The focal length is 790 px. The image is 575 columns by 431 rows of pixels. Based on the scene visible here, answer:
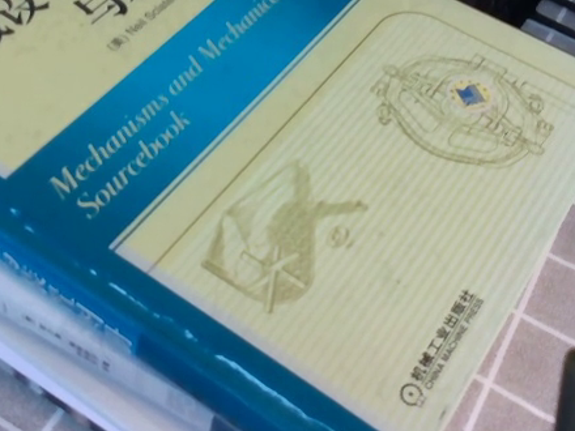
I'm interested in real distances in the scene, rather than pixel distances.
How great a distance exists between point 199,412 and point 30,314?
66 millimetres

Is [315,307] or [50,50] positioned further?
[50,50]

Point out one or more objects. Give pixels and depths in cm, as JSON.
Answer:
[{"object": "yellow-green book", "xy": [281, 126], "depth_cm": 28.4}]

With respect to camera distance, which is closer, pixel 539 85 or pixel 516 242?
pixel 516 242

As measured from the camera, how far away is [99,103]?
0.923 ft

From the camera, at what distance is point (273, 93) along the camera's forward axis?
29.2 centimetres

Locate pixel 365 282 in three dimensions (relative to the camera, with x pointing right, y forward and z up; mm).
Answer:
(25, 252, -21)

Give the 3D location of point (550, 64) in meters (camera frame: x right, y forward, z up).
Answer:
(0.105, 0.313, 0.060)

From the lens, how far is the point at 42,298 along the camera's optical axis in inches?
10.31

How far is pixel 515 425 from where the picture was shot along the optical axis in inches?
13.55

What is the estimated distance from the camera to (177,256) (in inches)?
9.89

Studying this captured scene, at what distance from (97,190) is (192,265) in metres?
0.042

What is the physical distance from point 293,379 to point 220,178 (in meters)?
0.074

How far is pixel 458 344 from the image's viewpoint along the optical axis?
0.244 metres

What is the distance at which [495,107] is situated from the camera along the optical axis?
298 millimetres

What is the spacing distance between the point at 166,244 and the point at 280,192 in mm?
43

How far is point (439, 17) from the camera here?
322mm

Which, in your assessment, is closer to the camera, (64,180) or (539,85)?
(64,180)
